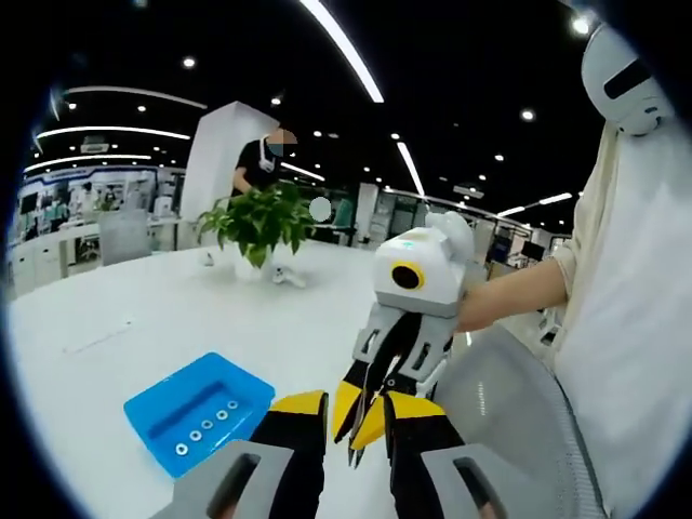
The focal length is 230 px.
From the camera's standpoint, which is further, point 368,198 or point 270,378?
point 368,198

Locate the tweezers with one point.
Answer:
(353, 452)

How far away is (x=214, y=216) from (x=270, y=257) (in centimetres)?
23.3

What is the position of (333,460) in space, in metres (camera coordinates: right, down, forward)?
(-0.029, 0.209, 0.206)

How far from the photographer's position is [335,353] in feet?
1.41

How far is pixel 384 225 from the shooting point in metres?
5.39

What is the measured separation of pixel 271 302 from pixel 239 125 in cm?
302.9

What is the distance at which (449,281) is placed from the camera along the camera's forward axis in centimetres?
16.4

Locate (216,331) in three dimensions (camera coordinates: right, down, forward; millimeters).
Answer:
(-293, 104, 399)

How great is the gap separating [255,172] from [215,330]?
1.35 m

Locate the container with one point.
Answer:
(163, 415)

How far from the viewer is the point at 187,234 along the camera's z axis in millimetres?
2437

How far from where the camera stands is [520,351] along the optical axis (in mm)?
253

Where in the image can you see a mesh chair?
(508, 422)

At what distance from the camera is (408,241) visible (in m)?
0.17

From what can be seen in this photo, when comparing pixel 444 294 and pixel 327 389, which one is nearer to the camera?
pixel 444 294

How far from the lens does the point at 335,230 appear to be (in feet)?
6.38

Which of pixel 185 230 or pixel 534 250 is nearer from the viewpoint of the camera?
pixel 185 230

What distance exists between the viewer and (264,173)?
4.581ft

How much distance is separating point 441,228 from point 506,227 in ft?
19.08
